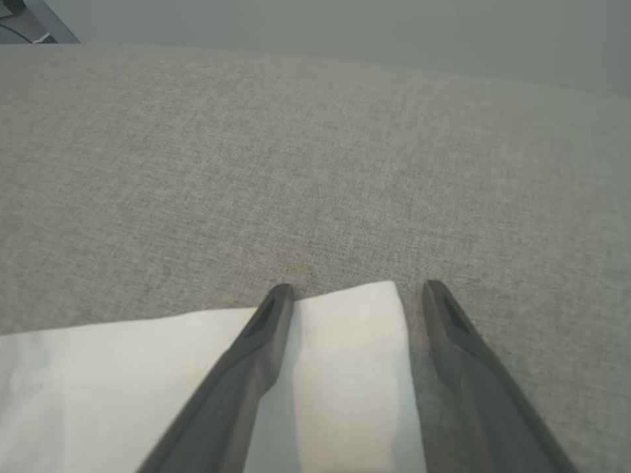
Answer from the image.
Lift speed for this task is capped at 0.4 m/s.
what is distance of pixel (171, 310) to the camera The depth is 11.7 cm.
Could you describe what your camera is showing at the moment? Two dark gripper fingers reach in from the bottom of the view, close to a thin white piece of material that looks like cloth. Behind it is a plain grey-brown surface with a woven texture, and a paler plain area runs along the top. A bit of a grey object shows in the top left corner.
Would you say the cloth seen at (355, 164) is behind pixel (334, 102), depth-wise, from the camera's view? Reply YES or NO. NO.
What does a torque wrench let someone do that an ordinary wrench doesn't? It lets them tighten a bolt or nut to a specific, chosen torque.
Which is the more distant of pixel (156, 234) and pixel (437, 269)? I think pixel (156, 234).
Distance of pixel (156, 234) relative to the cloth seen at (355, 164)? It comes to 8.4 cm.
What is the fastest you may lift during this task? You may lift at up to 0.4 m/s.
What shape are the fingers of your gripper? Long, narrowing to blunt tips
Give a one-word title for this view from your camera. Gripping
